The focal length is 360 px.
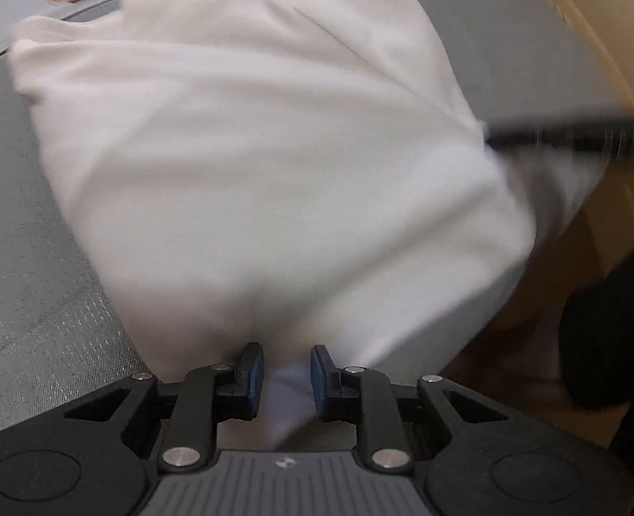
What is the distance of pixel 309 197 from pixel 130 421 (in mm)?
109

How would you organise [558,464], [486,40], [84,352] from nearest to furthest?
1. [558,464]
2. [84,352]
3. [486,40]

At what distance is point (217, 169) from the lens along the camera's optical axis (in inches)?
5.08

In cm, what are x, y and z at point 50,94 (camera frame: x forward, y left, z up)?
(10.9, 11.1, 7.2)

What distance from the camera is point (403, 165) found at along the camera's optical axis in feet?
0.559

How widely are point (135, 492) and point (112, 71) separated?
14.9 centimetres

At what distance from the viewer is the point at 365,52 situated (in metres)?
0.180

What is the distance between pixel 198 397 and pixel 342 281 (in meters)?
0.085

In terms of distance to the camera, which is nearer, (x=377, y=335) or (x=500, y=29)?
(x=377, y=335)

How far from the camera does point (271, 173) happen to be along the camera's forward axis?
140 mm

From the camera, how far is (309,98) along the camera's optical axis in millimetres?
152

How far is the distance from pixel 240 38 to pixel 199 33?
0.020 m

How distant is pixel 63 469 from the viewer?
4.4cm

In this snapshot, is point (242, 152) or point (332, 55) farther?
point (332, 55)

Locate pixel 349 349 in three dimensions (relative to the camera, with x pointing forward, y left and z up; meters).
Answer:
(0.150, -0.014, -0.039)

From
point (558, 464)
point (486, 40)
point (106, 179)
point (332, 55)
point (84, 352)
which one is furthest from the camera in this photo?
point (486, 40)

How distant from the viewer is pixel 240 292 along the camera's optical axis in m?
0.125

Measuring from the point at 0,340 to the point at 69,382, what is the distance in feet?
0.141

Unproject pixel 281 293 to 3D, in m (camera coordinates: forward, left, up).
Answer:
(0.135, 0.013, -0.013)

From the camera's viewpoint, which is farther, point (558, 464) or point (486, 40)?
point (486, 40)

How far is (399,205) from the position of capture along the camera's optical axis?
0.163m

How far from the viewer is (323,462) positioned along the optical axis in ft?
0.191
